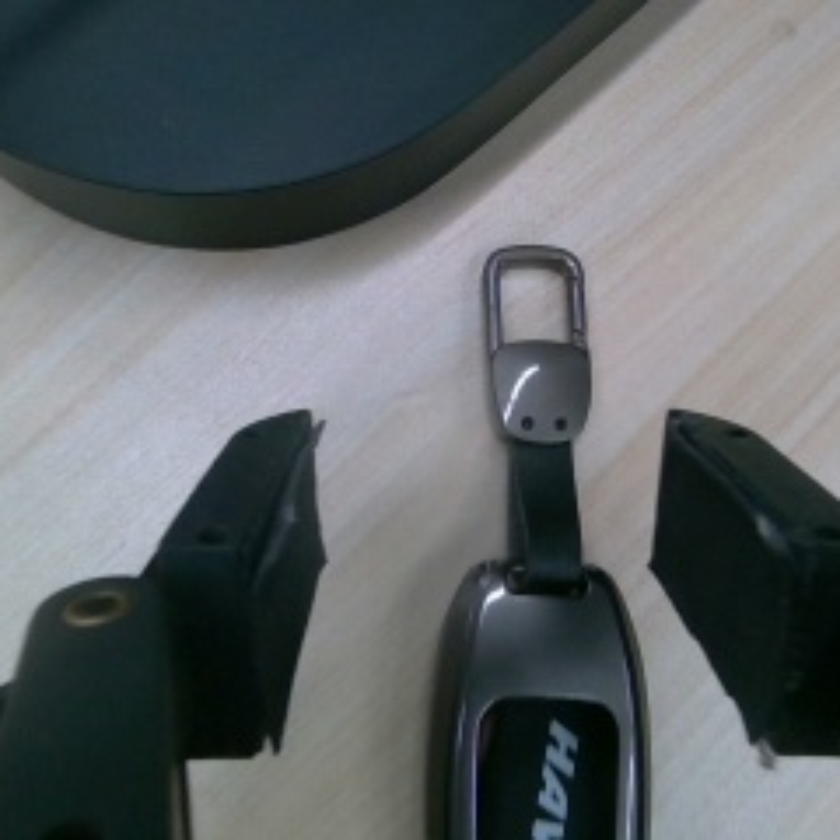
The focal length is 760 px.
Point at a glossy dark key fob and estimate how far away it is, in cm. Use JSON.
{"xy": [544, 715], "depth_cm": 13.5}
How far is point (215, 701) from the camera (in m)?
0.075
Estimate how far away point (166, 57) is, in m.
0.165
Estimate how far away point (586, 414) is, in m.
0.153
